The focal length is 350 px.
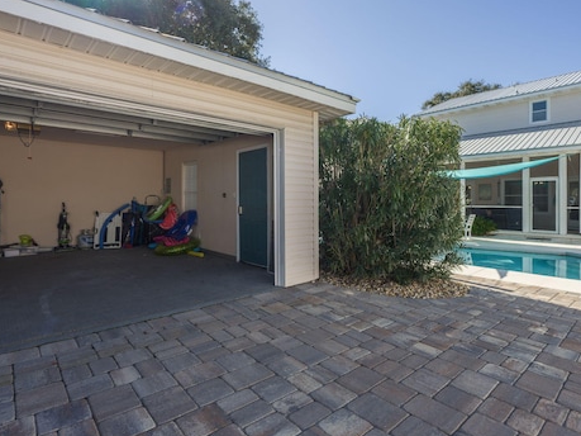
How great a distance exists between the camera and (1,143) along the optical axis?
8.00 meters

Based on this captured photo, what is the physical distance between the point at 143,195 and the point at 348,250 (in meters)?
6.58

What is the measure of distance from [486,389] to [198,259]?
5.98 meters

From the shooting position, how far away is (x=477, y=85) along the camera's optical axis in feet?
83.6

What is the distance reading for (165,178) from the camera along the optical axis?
9851 mm

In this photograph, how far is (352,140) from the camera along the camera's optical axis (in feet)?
17.1

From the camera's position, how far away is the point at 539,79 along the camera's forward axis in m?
13.7

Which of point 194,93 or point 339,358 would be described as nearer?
point 339,358

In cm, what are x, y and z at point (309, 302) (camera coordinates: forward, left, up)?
(428, -24, -101)

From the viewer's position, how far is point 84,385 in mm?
2519

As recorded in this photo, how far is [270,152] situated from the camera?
5999 mm

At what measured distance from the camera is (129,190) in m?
9.50

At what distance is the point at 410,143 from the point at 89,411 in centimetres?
441

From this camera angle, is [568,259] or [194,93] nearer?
[194,93]

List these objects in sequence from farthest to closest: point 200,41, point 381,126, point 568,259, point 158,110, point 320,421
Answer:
point 200,41
point 568,259
point 381,126
point 158,110
point 320,421

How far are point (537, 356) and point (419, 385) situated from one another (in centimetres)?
120

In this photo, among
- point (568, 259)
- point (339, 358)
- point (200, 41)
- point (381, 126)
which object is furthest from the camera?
point (200, 41)

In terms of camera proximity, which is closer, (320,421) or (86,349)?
(320,421)

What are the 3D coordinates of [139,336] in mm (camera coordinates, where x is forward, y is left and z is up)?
(3367, 1366, -1081)

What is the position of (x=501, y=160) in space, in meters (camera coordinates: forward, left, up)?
(11.76, -7.35, 2.01)

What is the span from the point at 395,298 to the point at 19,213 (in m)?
8.28

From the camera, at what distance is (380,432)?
1.94 metres

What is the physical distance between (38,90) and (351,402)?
3507mm
